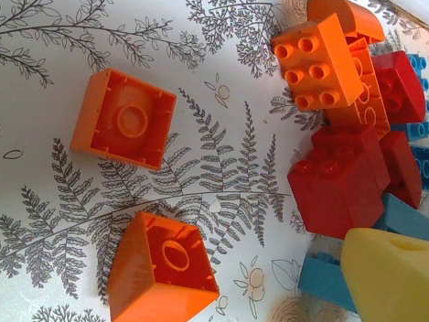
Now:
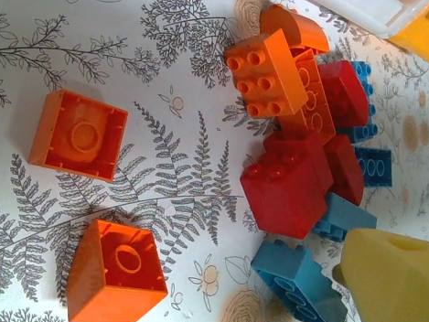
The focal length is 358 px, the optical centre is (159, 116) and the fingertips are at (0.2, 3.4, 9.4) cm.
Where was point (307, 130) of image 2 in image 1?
[361, 124]
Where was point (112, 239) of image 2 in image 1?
[158, 234]
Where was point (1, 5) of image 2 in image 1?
out of view
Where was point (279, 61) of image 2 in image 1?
[334, 48]
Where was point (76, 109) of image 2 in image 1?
[122, 91]
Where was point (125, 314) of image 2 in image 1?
[172, 316]
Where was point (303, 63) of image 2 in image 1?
[355, 53]
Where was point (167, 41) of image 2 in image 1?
[213, 26]
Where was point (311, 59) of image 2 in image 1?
[364, 49]
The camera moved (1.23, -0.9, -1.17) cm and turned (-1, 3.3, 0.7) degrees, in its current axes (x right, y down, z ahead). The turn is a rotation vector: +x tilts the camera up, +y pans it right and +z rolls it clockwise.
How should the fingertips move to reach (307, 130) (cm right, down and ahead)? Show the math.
In image 1: (361, 124)
Lens distortion: small
Corrected for the turn = (361, 124) rotated by (1, -3.3, -0.7) degrees = (335, 115)
Shift in x = 335 - 307 = 28 px
Pixels from centre = 335 - 159 = 176 px
Depth = (focal length * move right - pixels from centre * move ahead) / shift = (358 * 1.23 - 176 * (-1.17)) / 28 = (440.34 - (-205.92)) / 28 = 646.26 / 28 = 23.1 cm
Right of the camera = (x - centre x) * depth / focal length = (307 - 159) * 23.1 / 358 = 9.5 cm
Down from the camera = (y - centre y) * depth / focal length = (130 - 116) * 23.1 / 358 = 0.9 cm
Offset = (right, down, depth) - fingertips = (9.5, 0.9, 23.1) - (0.2, 3.4, 9.4) = (9.3, -2.5, 13.7) cm
Would closing now pinch that exact spot? no
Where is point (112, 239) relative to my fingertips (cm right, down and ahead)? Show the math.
In image 1: (158, 234)
Lens distortion: small
Corrected for the turn = (158, 234) rotated by (1, -3.3, -0.7) degrees = (139, 227)
Shift in x = 139 - 112 = 27 px
Pixels from centre = 139 - 159 = -20 px
Depth = (focal length * move right - pixels from centre * move ahead) / shift = (358 * 1.23 - (-20) * (-1.17)) / 27 = (440.34 - 23.4) / 27 = 416.94 / 27 = 15.4 cm
Right of the camera = (x - centre x) * depth / focal length = (112 - 159) * 15.4 / 358 = -2.0 cm
Down from the camera = (y - centre y) * depth / focal length = (239 - 116) * 15.4 / 358 = 5.3 cm
Offset = (right, down, depth) - fingertips = (-2.0, 5.3, 15.4) - (0.2, 3.4, 9.4) = (-2.2, 1.9, 6.0) cm
Would closing now pinch that exact spot? no
